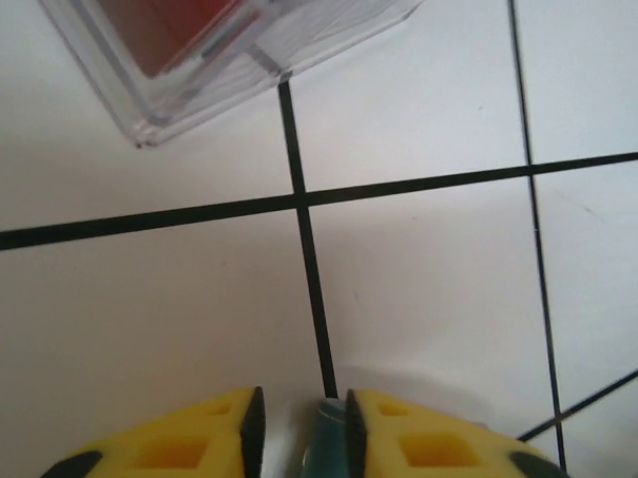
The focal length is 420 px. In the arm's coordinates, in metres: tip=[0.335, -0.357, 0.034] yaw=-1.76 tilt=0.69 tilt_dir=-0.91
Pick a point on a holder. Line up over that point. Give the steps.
Holder: pixel (327, 455)
Spot straight below the gripper: (269, 386)
Error right in the picture ≈ 0.012 m
Error up in the picture ≈ -0.017 m
Picture right, in the arm's axes = (cos(yaw), sin(yaw)) = (cos(-1.76), sin(-1.76)) = (-0.188, -0.982)
Picture up, in the arm's axes = (-sin(yaw), cos(yaw)) = (0.982, -0.188)
Move = error right × picture right + error up × picture up = 0.012 × (-0.188, -0.982) + (-0.017) × (0.982, -0.188) = (-0.019, -0.009) m
New position = tip + move = (0.335, -0.357) + (-0.019, -0.009) = (0.316, -0.366) m
Length of the move = √((-0.019)² + (-0.009)²) = 0.021 m
Lined up to begin with (within 0.02 m)? 0.021 ≥ 0.02, so no
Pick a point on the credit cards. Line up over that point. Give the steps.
Credit cards: pixel (190, 32)
Spot straight below the gripper: (269, 386)
Error right in the picture ≈ -0.028 m
Error up in the picture ≈ 0.075 m
Picture right, in the arm's axes = (cos(yaw), sin(yaw)) = (cos(-1.76), sin(-1.76)) = (-0.188, -0.982)
Picture up, in the arm's axes = (-sin(yaw), cos(yaw)) = (0.982, -0.188)
Move = error right × picture right + error up × picture up = -0.028 × (-0.188, -0.982) + 0.075 × (0.982, -0.188) = (0.079, 0.013) m
New position = tip + move = (0.335, -0.357) + (0.079, 0.013) = (0.414, -0.344) m
Length of the move = √(0.079² + 0.013²) = 0.080 m
Lined up to begin with (within 0.02 m)? 0.080 ≥ 0.02, so no
